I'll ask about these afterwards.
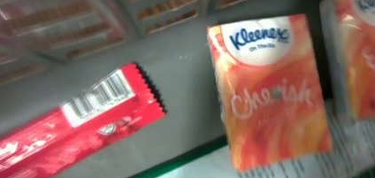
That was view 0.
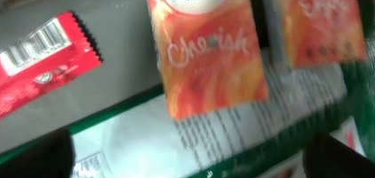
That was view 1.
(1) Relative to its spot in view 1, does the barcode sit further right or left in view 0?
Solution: right
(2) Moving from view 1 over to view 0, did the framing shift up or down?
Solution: up
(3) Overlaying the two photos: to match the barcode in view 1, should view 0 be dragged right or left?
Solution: left
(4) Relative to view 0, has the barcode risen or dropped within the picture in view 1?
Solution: risen
